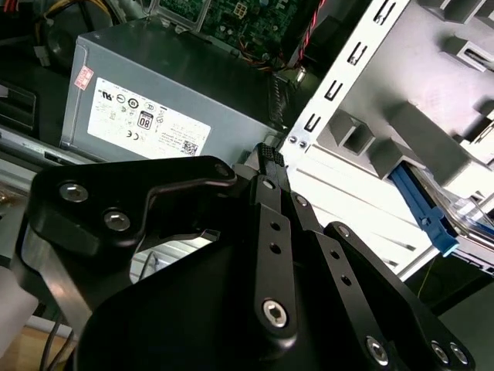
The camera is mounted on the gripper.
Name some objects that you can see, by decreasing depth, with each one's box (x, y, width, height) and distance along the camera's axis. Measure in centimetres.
1. green circuit board: [160, 0, 141, 60], 29.4 cm
2. blue plastic latch: [389, 164, 70, 93], 27.4 cm
3. grey power supply unit: [61, 19, 220, 145], 19.4 cm
4. red black twisted cable: [299, 0, 27, 61], 16.6 cm

